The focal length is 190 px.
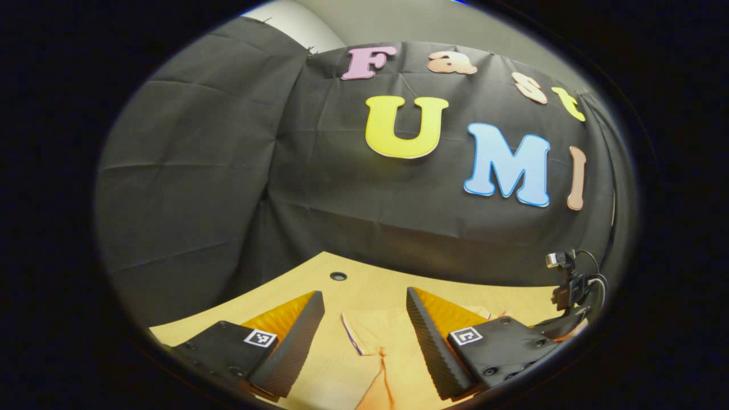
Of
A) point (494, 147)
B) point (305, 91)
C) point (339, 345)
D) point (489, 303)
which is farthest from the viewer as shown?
point (305, 91)

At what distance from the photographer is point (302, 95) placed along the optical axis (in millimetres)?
837

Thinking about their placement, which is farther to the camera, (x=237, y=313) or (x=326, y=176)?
(x=326, y=176)

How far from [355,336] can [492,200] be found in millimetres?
660

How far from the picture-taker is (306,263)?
0.621 metres

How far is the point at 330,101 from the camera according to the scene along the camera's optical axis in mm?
785

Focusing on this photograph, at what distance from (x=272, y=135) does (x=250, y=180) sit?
1.046ft

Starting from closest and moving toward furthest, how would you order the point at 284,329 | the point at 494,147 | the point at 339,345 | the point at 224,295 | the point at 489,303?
the point at 284,329 < the point at 339,345 < the point at 489,303 < the point at 494,147 < the point at 224,295

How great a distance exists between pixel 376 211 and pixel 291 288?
45.8cm

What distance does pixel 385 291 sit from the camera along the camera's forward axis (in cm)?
50.9

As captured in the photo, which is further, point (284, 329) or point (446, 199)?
point (446, 199)

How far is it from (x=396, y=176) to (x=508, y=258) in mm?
610

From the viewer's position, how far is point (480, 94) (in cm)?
52.6

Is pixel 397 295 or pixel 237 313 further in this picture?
pixel 397 295

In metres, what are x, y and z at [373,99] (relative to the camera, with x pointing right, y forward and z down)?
(0.038, 0.707, -0.581)

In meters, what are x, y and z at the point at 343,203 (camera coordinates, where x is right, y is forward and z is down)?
(-0.095, 0.779, -0.030)

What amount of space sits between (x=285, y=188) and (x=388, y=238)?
594mm

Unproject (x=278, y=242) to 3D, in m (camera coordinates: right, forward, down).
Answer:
(-0.481, 0.920, 0.209)

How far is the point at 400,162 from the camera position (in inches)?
27.27

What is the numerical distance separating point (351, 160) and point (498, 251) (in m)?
0.746

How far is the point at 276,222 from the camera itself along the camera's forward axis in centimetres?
90.7

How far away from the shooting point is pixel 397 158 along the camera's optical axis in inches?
27.34

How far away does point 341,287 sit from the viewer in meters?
0.499
